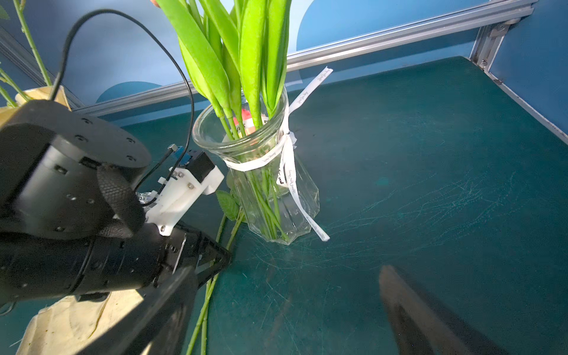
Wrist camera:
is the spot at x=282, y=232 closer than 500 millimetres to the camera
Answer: Yes.
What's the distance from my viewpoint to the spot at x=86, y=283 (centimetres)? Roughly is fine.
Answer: Approximately 15 centimetres.
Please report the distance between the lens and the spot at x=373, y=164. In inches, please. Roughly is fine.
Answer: Approximately 13 inches.
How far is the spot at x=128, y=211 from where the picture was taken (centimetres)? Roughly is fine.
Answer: Approximately 14 centimetres.
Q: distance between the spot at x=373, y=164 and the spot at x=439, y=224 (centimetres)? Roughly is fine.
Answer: Approximately 12 centimetres.
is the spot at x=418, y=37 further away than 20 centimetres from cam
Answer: Yes.
